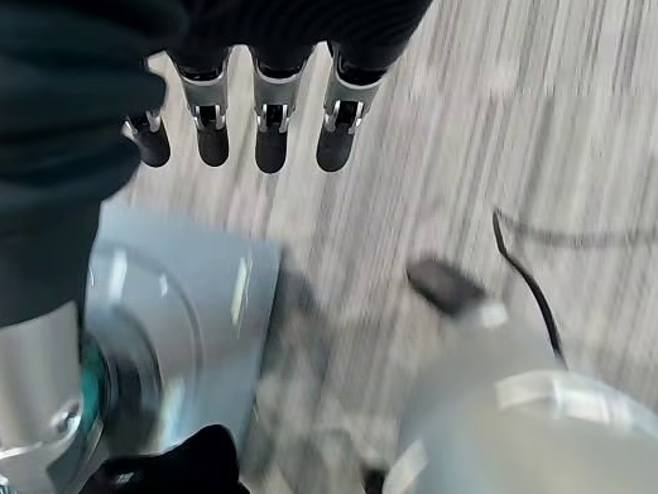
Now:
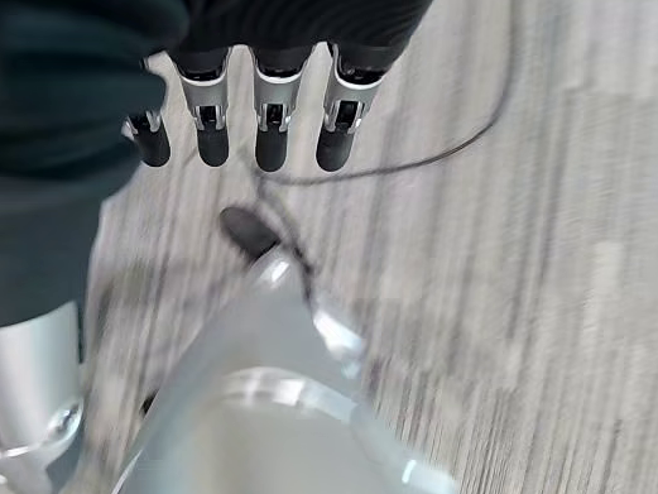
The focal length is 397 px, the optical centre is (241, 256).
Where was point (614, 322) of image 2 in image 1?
out of view
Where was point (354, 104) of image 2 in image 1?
on the gripper
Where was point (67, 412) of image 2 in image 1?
on the gripper
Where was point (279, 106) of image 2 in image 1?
on the gripper
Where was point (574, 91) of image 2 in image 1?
out of view
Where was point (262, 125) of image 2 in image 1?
on the gripper
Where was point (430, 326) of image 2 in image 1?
out of view
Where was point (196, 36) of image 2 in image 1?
on the gripper
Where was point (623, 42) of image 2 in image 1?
out of view
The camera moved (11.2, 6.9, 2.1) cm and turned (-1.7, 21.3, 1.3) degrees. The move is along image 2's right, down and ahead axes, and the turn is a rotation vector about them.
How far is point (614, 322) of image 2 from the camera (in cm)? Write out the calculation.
In image 1: out of view, so can't triangulate
Depth by eye ≈ 54.0 cm
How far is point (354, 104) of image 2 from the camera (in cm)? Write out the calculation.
In image 1: it moves with the camera, so can't triangulate
Depth by eye ≈ 14.4 cm
